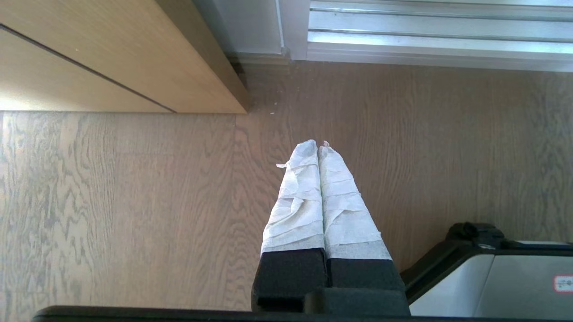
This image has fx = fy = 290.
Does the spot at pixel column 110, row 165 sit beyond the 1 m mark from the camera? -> Nope
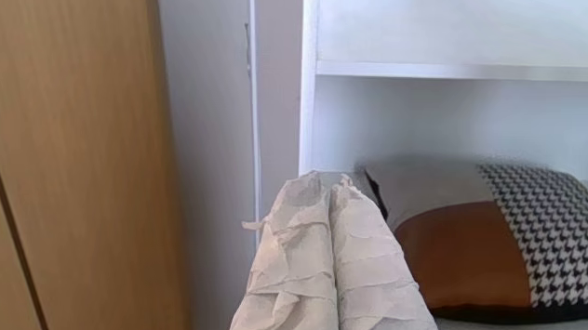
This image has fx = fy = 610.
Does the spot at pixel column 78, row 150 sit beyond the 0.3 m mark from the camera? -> Yep
